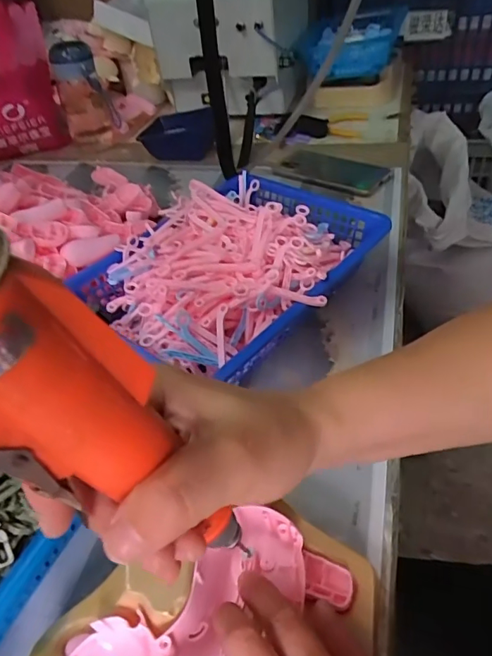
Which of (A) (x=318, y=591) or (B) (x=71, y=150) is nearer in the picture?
(A) (x=318, y=591)

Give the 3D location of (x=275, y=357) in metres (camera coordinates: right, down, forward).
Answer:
(0.027, 0.027, 0.441)

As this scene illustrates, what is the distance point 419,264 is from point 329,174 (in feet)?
1.818

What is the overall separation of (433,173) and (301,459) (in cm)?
109.9

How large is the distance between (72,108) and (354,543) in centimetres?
80.0

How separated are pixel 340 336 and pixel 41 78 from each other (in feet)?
2.297

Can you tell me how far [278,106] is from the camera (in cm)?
85.1

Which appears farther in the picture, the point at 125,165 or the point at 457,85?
the point at 457,85

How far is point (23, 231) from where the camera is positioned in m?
0.485

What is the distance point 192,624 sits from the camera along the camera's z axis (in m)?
0.268

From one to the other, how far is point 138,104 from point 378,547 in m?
0.849

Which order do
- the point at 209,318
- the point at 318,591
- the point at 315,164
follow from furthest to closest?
the point at 315,164
the point at 209,318
the point at 318,591

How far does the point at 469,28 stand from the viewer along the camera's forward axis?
3.784 ft

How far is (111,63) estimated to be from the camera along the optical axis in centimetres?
89.3

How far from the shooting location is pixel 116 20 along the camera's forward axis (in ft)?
2.638

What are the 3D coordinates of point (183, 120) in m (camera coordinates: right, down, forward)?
(-0.102, -0.340, 0.797)

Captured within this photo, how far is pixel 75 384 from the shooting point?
0.134m

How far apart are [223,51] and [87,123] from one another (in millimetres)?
261

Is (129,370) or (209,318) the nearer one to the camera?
(129,370)

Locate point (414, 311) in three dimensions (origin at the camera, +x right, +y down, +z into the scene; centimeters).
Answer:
(45.5, -4.5, 131.8)

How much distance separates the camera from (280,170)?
0.716m

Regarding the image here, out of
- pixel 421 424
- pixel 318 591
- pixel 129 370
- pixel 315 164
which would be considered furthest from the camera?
pixel 315 164

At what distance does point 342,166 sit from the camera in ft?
2.313
